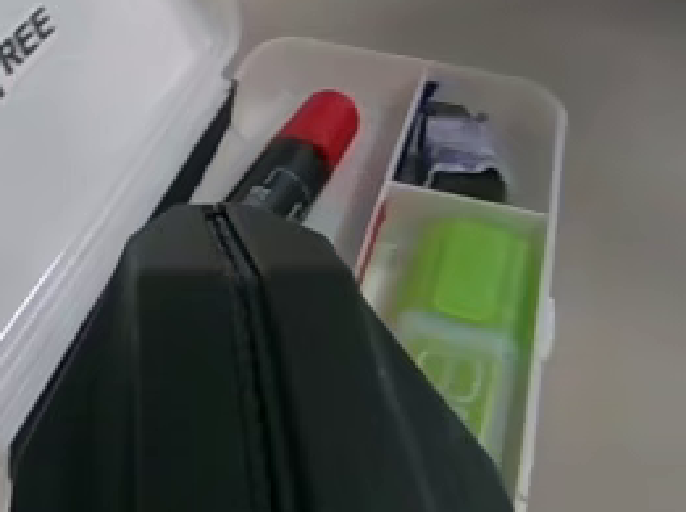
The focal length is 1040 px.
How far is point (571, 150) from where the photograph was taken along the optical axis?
0.304 m

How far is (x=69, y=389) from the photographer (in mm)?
69

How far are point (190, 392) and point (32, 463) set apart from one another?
1.1cm

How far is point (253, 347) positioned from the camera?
0.070 meters

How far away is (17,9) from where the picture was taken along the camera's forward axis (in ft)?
0.741

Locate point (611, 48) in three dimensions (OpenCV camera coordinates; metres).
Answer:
(0.084, -0.067, 0.353)

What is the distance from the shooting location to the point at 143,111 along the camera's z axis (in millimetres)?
257

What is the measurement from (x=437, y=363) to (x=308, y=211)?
5.8cm

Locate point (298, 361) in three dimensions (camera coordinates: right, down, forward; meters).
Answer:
(-0.003, 0.007, 0.069)

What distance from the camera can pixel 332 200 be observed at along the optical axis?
27.0 centimetres

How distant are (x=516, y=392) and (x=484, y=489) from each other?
6.06 inches

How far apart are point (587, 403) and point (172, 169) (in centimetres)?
10.8

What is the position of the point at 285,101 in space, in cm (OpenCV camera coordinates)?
(-1.8, -4.5, 30.4)

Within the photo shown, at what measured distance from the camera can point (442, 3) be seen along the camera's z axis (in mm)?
368

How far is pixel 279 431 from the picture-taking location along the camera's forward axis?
0.214 ft

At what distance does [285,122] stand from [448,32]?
0.084 meters

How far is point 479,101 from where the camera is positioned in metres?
0.315
